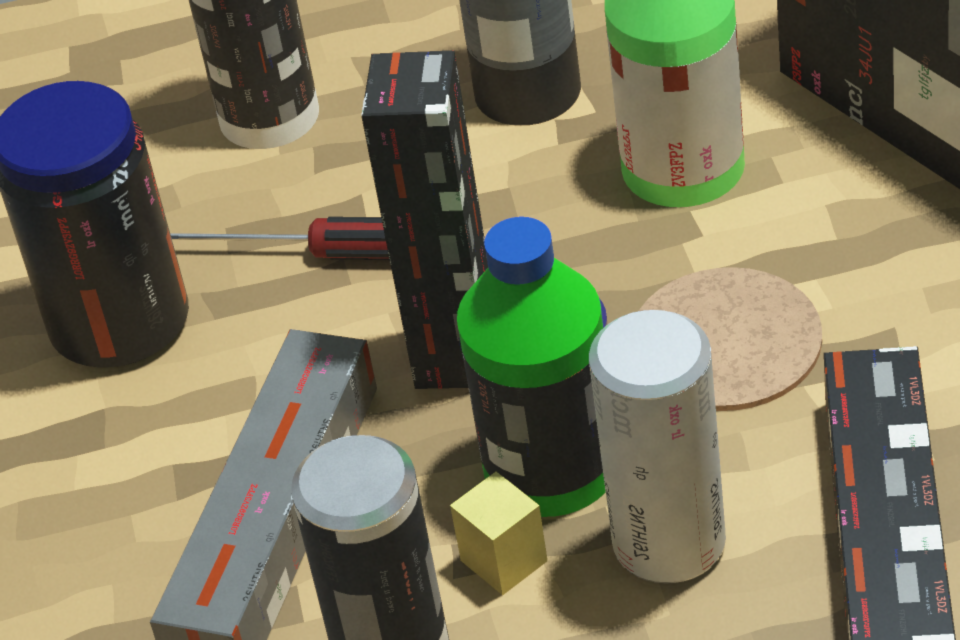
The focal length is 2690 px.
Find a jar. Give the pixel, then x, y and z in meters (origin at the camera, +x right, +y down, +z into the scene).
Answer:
[90, 224], at (-0.189, -0.046, 1.307)

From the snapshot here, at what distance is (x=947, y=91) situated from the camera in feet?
4.475

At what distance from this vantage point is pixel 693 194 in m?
1.412

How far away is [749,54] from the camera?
1498 mm

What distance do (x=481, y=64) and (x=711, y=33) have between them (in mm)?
164

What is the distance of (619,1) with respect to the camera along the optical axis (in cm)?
134.9

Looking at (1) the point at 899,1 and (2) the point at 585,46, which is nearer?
(1) the point at 899,1

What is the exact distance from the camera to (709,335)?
1.345m

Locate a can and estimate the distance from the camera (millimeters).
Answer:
[659, 444], 1169 millimeters

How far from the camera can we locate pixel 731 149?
1.406 m

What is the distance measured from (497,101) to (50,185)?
0.287 m

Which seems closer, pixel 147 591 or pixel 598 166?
pixel 147 591

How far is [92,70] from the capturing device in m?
1.556

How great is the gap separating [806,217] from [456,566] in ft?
0.931

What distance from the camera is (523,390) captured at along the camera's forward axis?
1.217 m

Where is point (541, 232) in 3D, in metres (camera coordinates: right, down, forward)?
(0.027, -0.039, 1.196)

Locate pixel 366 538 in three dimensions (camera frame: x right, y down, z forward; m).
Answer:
(-0.047, 0.091, 1.121)

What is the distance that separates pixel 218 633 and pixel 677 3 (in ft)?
1.277

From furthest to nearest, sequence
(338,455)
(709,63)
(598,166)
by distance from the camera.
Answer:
(598,166) → (709,63) → (338,455)
